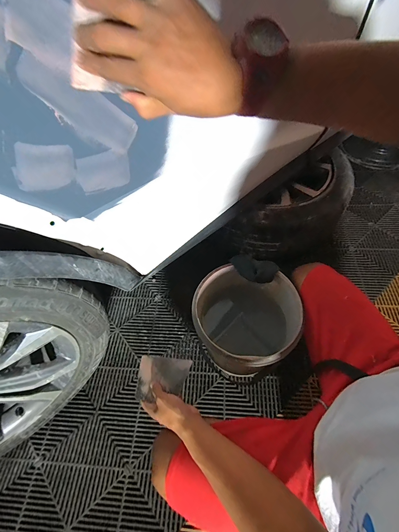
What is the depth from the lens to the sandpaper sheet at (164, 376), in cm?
59.6
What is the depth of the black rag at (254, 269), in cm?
76.2
